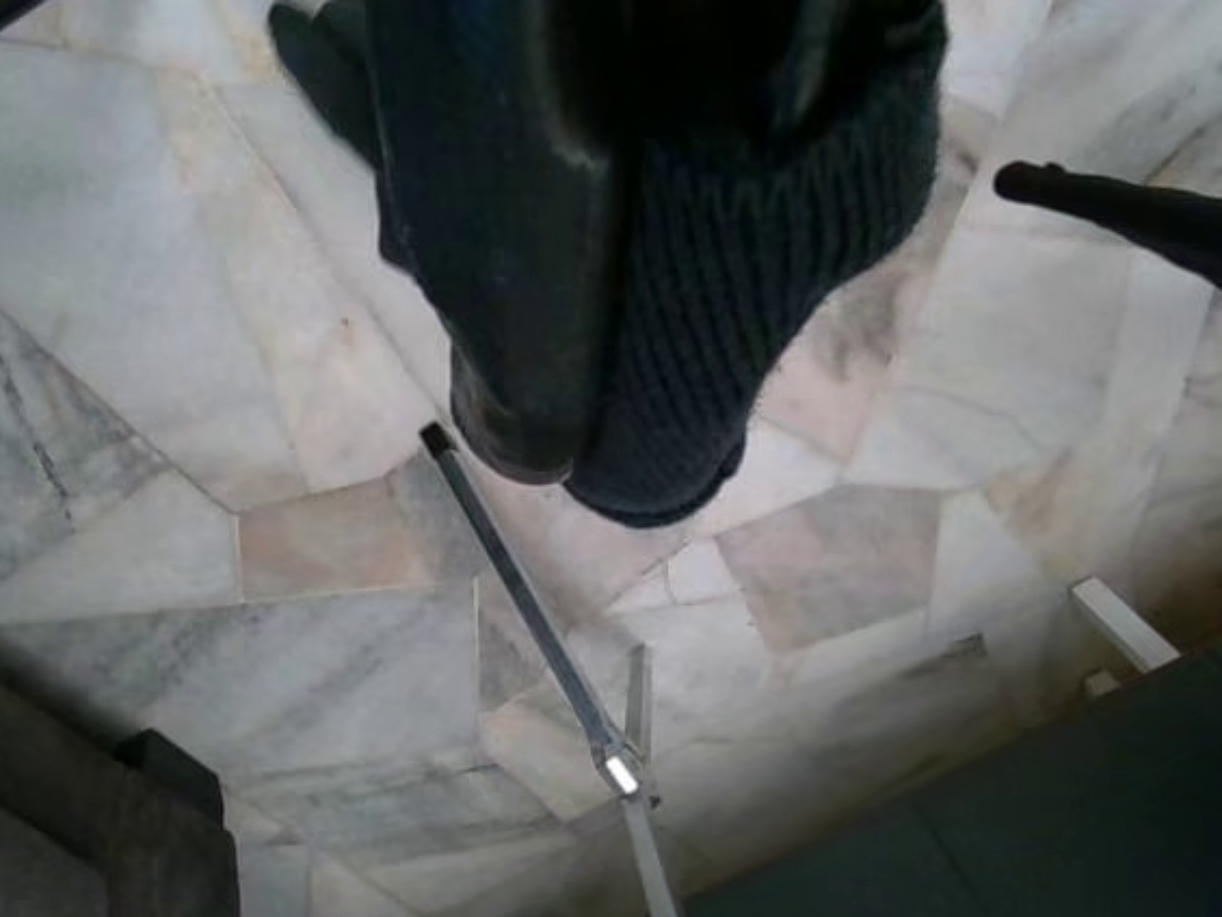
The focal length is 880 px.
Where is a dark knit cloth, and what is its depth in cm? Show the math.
Location: (719, 297)
Opposite edges: (643, 167), (823, 298)
Size in the image = sqrt((823 - 643)^2 + (298 - 167)^2) = 223 px
Actual size: about 1.5 cm
Depth = focal length * actual size / size in the image = 880 * 1.5 / 223 = 5.9 cm
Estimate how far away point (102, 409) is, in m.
0.787
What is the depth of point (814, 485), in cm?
116.8
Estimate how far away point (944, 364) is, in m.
1.105
